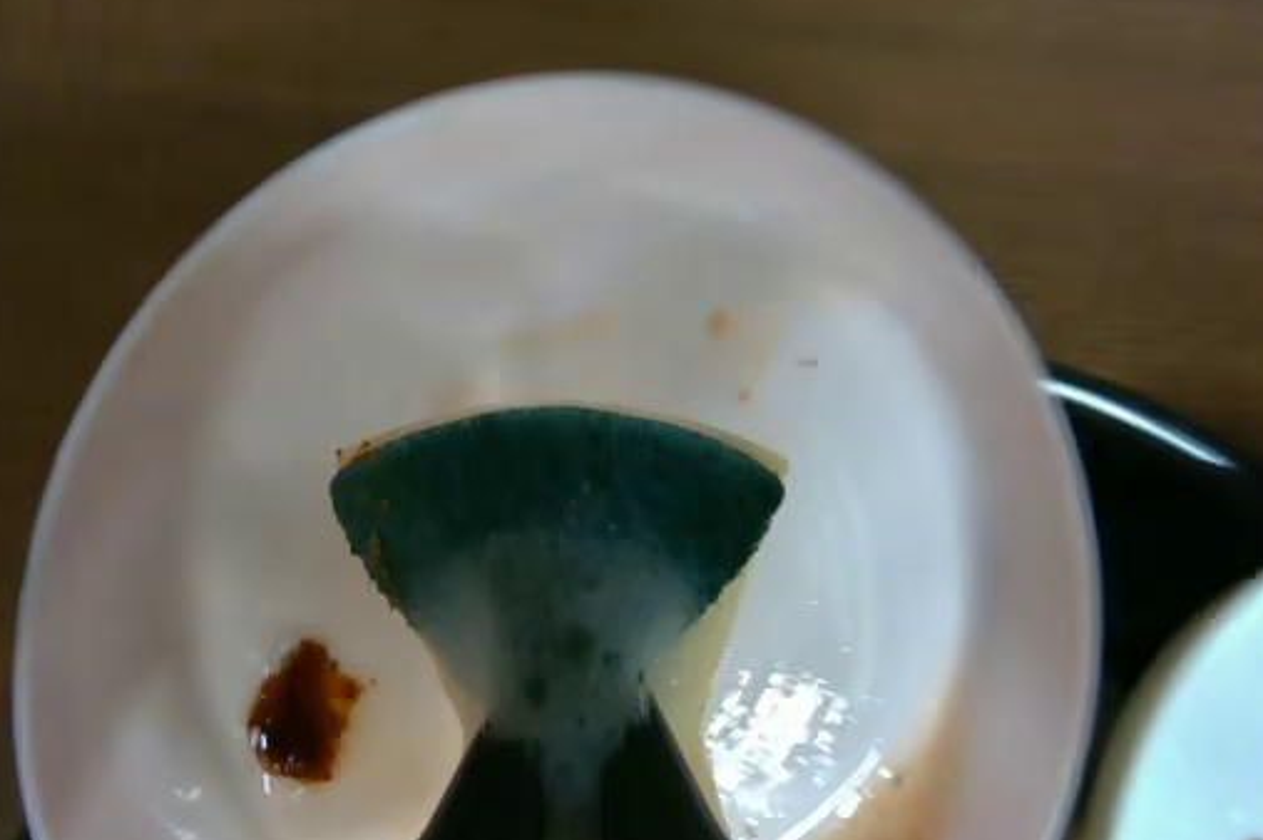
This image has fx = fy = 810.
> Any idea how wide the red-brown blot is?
The estimated width of the red-brown blot is 0.017 m.
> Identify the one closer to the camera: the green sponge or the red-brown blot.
Of the red-brown blot and the green sponge, the one nearer the lens is the green sponge.
